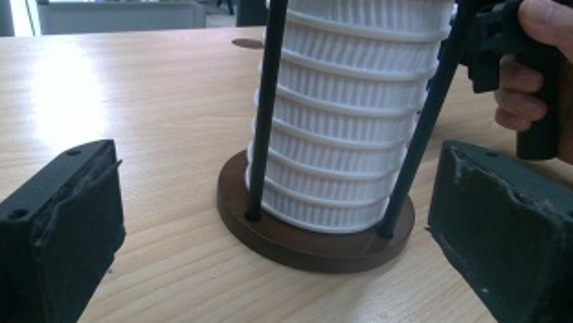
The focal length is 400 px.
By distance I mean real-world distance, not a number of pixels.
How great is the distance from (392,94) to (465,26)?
0.034 m

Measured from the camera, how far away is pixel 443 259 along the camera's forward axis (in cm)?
20.5

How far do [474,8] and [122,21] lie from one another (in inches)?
73.35

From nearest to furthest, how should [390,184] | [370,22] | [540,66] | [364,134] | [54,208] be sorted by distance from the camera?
1. [54,208]
2. [370,22]
3. [364,134]
4. [390,184]
5. [540,66]

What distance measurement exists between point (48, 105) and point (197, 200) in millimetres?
161

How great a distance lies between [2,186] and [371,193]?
0.190 meters

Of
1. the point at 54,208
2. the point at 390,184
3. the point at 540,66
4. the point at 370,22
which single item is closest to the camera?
the point at 54,208

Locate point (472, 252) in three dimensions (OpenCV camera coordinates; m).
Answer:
(0.041, 0.020, 0.091)

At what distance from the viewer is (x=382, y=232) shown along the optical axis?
0.638 ft

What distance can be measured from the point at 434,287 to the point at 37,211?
0.561 ft

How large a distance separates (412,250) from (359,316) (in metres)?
0.057

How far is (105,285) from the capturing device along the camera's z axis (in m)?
0.156

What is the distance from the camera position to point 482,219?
0.289 feet

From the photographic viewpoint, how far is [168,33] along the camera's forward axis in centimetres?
50.5

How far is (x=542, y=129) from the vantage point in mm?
281

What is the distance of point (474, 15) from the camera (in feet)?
0.476

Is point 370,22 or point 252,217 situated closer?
point 370,22

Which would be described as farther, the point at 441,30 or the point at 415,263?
the point at 415,263

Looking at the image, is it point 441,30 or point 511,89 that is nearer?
point 441,30

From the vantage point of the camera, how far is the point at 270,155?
0.182 m

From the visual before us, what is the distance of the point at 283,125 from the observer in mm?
173

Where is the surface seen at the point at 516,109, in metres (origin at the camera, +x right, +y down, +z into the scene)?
(0.153, -0.035, 0.280)

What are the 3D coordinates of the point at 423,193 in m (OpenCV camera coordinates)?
(0.085, 0.020, 0.258)
